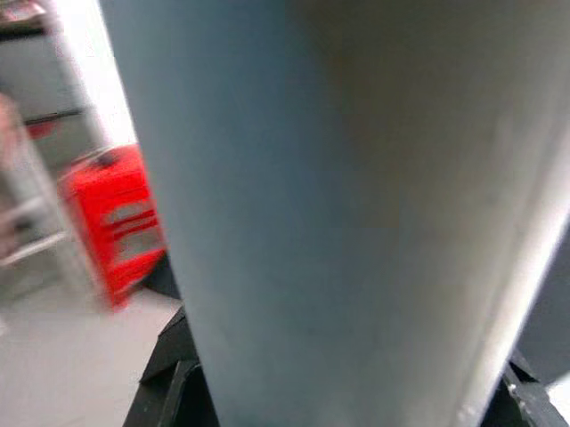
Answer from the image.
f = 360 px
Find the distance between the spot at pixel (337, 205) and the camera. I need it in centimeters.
4.3
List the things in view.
In view are a large smooth grey object, black gripper parts at the bottom, a red object with openings in its side, a pale frame-like structure at the left and a light floor.
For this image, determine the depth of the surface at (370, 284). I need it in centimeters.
4.9
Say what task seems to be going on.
The gripper seems to be holding or reaching around a large object right in front of the camera, though the exact task isn't clear.
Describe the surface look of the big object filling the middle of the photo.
It has a smooth, plain grey surface with a bluish tint on the left and a brownish tint on the right.
